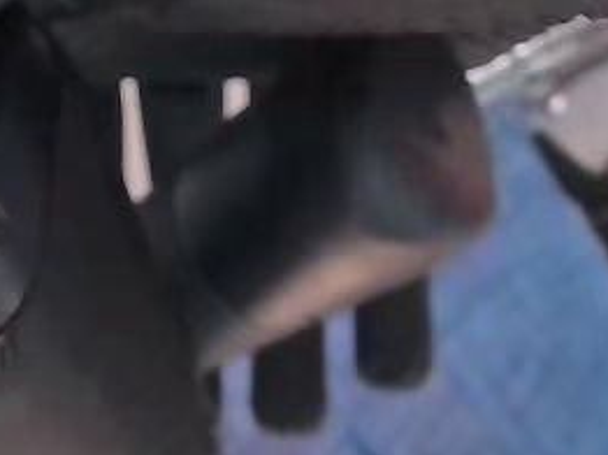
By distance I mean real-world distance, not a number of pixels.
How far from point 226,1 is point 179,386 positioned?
37 mm

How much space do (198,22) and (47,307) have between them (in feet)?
0.081

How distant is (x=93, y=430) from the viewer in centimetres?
5.9

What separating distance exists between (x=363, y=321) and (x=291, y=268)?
7.0cm

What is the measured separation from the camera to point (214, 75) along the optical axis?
0.087 metres

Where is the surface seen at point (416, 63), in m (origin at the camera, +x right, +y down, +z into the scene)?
(0.011, -0.016, 0.074)

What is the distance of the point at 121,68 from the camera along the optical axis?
0.255 feet

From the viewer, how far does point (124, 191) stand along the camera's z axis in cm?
6.6

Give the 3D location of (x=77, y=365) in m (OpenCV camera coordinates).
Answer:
(-0.019, 0.011, 0.055)

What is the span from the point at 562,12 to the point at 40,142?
4.2 centimetres

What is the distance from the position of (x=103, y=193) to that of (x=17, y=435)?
0.072 feet

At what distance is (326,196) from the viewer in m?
0.074

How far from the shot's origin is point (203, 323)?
0.085 metres

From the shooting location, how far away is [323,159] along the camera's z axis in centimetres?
7.4

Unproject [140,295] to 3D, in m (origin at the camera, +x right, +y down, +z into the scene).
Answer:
(-0.015, 0.006, 0.063)

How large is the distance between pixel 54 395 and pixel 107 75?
0.039 meters

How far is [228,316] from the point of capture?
84 mm

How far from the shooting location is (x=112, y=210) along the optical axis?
0.200 ft
